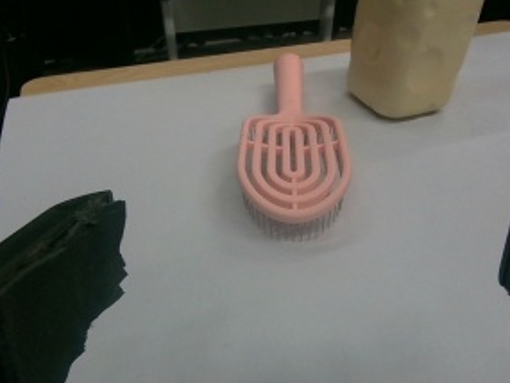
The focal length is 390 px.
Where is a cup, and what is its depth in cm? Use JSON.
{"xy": [417, 13], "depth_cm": 29.8}
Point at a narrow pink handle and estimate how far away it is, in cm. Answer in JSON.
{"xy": [289, 67], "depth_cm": 35.8}
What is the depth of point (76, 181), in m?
0.28
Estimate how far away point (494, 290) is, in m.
0.22
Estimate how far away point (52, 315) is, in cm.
6.5
